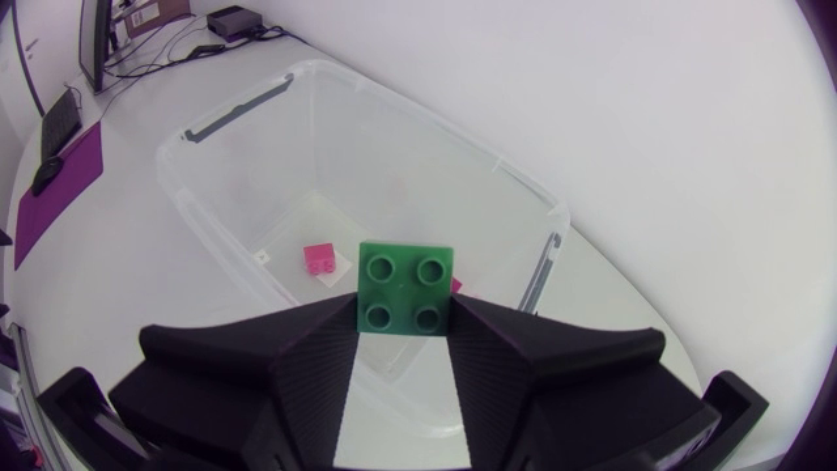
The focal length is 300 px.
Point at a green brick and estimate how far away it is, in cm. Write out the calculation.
Pixel: (406, 272)
Edge pixels: (358, 286), (450, 292)
Size in pixels = √((450 − 358)² + (292 − 286)²) = 92 px
True size ≈ 3.1 cm
Distance from the camera = focal length × true size / size in pixels = 300 × 3.1 / 92 = 10.1 cm
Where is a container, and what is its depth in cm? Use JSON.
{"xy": [321, 162], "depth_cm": 34.6}
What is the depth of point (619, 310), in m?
0.360
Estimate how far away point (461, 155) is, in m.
0.241
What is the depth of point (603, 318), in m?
0.349
